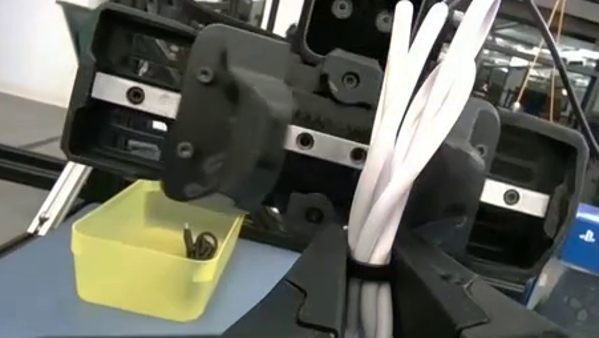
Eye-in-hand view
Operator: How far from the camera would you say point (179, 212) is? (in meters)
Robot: 0.533
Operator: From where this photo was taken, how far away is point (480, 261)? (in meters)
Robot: 0.154
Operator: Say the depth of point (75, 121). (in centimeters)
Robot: 15.8
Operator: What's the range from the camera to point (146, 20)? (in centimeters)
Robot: 16.2
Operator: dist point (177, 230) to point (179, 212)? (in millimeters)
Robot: 23
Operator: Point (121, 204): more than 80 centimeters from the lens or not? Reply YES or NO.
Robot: NO.
